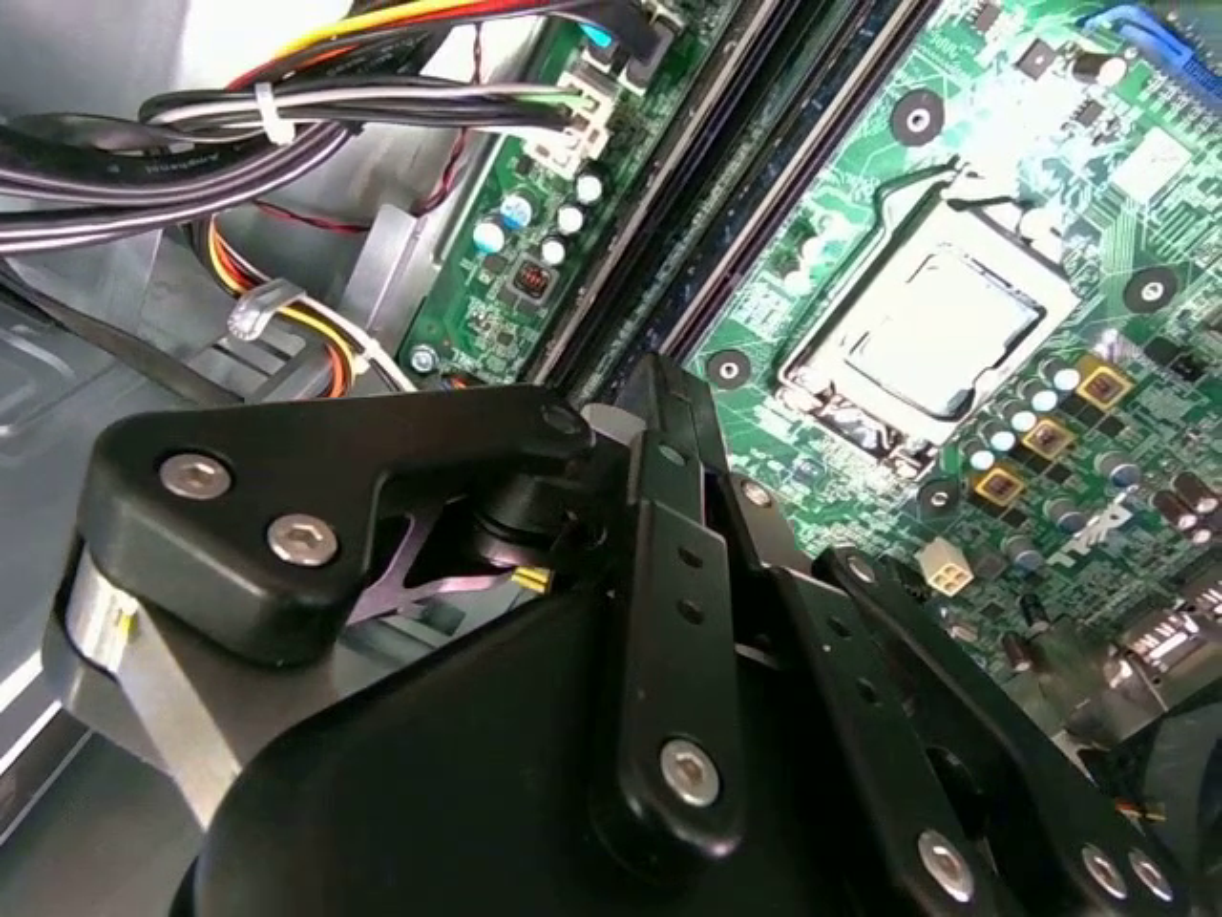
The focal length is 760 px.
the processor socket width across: 71 millimetres
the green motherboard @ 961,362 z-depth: 195 millimetres
